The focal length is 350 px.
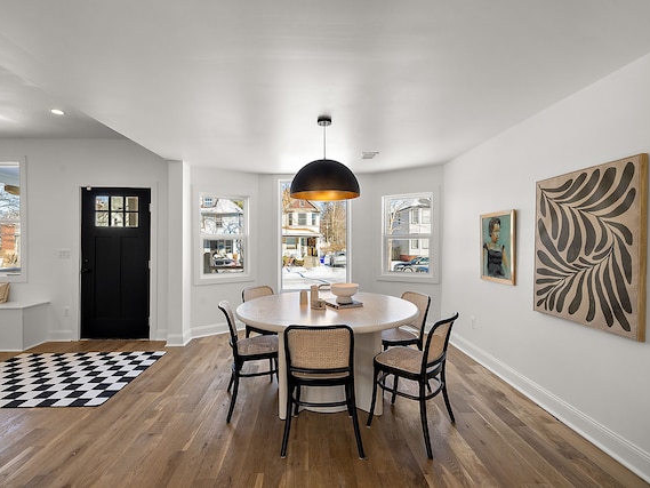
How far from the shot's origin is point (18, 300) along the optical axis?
4.55 meters

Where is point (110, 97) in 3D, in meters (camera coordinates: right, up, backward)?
(-1.59, 1.08, -2.51)

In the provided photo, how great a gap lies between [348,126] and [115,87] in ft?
6.10

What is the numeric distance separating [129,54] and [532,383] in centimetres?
381

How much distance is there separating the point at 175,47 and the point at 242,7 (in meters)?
0.55

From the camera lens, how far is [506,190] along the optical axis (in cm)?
346

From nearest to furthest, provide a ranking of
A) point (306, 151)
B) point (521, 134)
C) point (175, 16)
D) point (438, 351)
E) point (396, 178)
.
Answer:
point (175, 16) → point (438, 351) → point (521, 134) → point (306, 151) → point (396, 178)

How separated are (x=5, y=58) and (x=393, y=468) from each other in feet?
10.8

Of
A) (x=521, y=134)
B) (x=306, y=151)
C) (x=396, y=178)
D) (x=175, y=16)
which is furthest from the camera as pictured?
(x=396, y=178)

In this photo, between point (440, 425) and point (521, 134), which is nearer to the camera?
point (440, 425)

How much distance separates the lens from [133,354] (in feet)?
13.5

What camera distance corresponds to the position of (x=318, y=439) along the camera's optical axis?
2368 millimetres

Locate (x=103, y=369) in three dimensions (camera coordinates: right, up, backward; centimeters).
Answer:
(-236, -134, -361)

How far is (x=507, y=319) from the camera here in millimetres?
3402

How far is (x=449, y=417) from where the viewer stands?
265cm

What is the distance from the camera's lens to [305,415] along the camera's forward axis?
270cm

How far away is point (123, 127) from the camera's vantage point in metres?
3.17

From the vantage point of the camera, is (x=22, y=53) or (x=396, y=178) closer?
(x=22, y=53)

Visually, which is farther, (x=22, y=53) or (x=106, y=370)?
(x=106, y=370)

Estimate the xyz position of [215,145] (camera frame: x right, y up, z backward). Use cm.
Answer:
(-123, 109, -382)

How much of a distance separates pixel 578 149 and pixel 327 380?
2.43 m

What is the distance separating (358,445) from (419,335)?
1192 mm

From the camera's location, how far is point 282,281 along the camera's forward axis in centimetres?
552
